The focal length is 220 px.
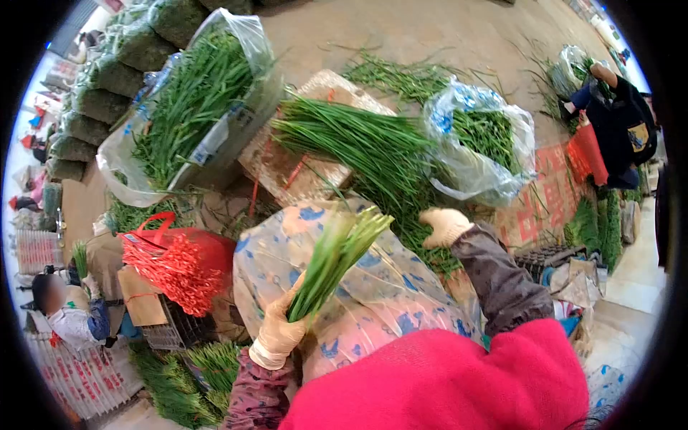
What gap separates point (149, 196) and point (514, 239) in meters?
1.455

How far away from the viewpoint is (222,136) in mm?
428

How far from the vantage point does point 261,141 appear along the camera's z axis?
0.631 metres

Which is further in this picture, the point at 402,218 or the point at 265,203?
the point at 265,203

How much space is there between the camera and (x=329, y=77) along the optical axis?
61.7 centimetres

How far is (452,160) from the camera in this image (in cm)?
63.8

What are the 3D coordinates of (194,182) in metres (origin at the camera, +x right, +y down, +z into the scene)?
(-0.401, -0.097, 0.517)

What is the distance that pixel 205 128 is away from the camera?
0.418 m

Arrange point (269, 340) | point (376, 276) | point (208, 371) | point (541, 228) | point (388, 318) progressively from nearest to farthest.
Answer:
point (269, 340), point (388, 318), point (376, 276), point (208, 371), point (541, 228)

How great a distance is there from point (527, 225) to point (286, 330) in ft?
3.976

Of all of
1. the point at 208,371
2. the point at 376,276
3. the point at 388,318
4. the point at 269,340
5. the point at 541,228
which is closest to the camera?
the point at 269,340

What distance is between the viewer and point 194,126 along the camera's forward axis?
409mm

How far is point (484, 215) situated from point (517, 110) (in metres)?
0.515

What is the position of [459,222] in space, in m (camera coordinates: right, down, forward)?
(0.235, 0.011, 0.377)

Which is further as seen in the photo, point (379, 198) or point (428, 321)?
point (379, 198)

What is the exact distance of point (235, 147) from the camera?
0.560 m

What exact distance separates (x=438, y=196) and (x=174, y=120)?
0.963 metres

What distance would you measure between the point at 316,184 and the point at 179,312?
0.834m

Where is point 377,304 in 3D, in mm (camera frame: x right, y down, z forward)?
(63, 140, 328)

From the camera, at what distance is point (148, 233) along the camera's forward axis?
1.743 feet

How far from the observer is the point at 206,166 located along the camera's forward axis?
518mm

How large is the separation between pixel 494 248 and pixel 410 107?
79.3 cm
